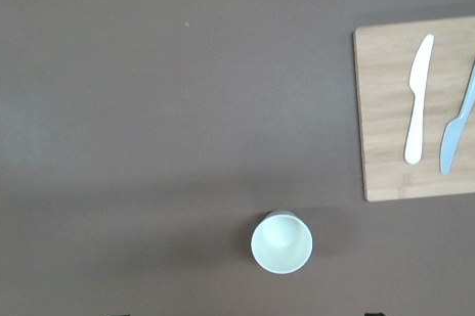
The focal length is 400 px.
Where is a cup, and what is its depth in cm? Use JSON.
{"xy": [282, 240], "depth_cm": 56.1}
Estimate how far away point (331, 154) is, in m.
0.568
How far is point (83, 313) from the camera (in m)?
0.595
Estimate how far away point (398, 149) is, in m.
0.554
